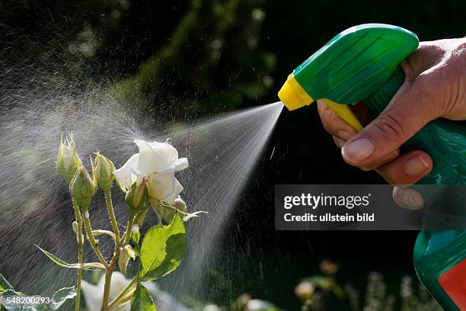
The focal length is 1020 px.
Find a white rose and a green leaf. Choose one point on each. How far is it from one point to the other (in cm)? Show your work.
White rose: at (154, 170), depth ≈ 63.7 cm
Green leaf: at (71, 265), depth ≈ 63.0 cm
Offset across the image ≈ 7.8 cm
Depth offset = 63.7 - 63.0 = 0.7 cm
Straight-line distance = √(offset across the image² + depth offset²) = √(7.8² + 0.7²) = 7.8 cm
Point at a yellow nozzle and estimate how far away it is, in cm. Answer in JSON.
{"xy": [294, 94], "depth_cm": 78.2}
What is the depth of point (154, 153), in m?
0.639
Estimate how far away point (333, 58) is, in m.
0.764
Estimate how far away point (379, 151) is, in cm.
80.8
